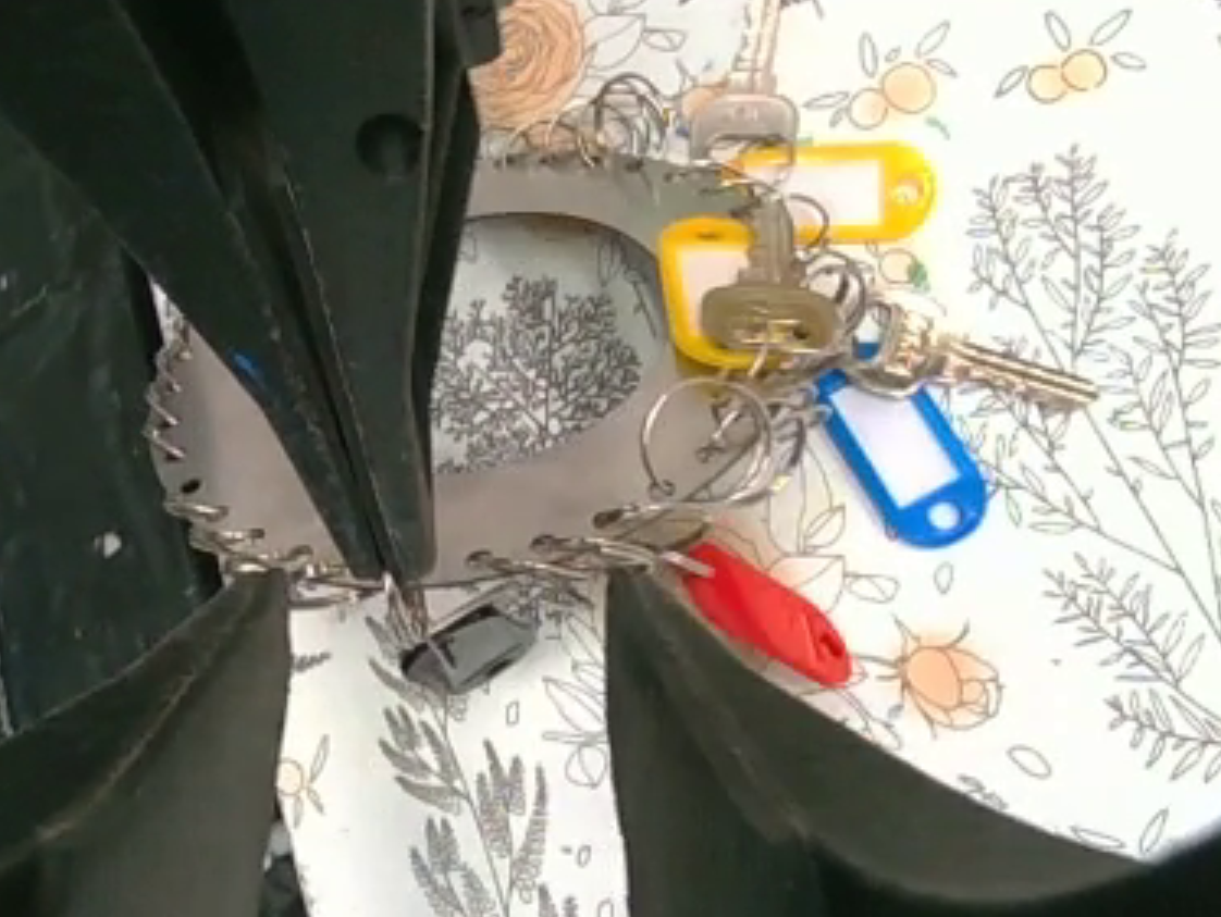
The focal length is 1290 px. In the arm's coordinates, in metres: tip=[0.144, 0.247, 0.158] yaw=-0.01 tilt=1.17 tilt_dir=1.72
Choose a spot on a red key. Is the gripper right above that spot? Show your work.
Red key: at (739, 598)
Spot straight below the gripper: (672, 689)
Offset right in the picture ≈ 0.018 m
Offset up in the picture ≈ 0.017 m
Picture right, in the arm's axes = (cos(yaw), sin(yaw)) = (cos(-0.01), sin(-0.01)) = (1.000, -0.010)
Picture up, in the arm's axes = (-sin(yaw), cos(yaw)) = (0.010, 1.000)
Move = offset right × picture right + offset up × picture up = 0.018 × (1.000, -0.010) + 0.017 × (0.010, 1.000) = (0.018, 0.017) m
Goal = tip + move = (0.144, 0.247) + (0.018, 0.017) = (0.162, 0.264) m
Distance to move = √(0.018² + 0.017²) = 0.025 m
Lined up (within 0.02 m)? 0.025 ≥ 0.02, so no
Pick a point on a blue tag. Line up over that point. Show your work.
Blue tag: at (922, 478)
Spot straight below the gripper: (672, 689)
Offset right in the picture ≈ 0.056 m
Offset up in the picture ≈ 0.044 m
Picture right, in the arm's axes = (cos(yaw), sin(yaw)) = (cos(-0.01), sin(-0.01)) = (1.000, -0.010)
Picture up, in the arm's axes = (-sin(yaw), cos(yaw)) = (0.010, 1.000)
Move = offset right × picture right + offset up × picture up = 0.056 × (1.000, -0.010) + 0.044 × (0.010, 1.000) = (0.056, 0.043) m
Goal = tip + move = (0.144, 0.247) + (0.056, 0.043) = (0.200, 0.290) m
Distance to move = √(0.056² + 0.043²) = 0.071 m
Already lined up (within 0.02 m)? 0.071 ≥ 0.02, so no
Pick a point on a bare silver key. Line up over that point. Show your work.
Bare silver key: at (922, 354)
Spot straight below the gripper: (672, 689)
Offset right in the picture ≈ 0.058 m
Offset up in the picture ≈ 0.071 m
Picture right, in the arm's axes = (cos(yaw), sin(yaw)) = (cos(-0.01), sin(-0.01)) = (1.000, -0.010)
Picture up, in the arm's axes = (-sin(yaw), cos(yaw)) = (0.010, 1.000)
Move = offset right × picture right + offset up × picture up = 0.058 × (1.000, -0.010) + 0.071 × (0.010, 1.000) = (0.059, 0.070) m
Goal = tip + move = (0.144, 0.247) + (0.059, 0.070) = (0.203, 0.317) m
Distance to move = √(0.059² + 0.070²) = 0.092 m
Already lined up (within 0.02 m)? 0.092 ≥ 0.02, so no
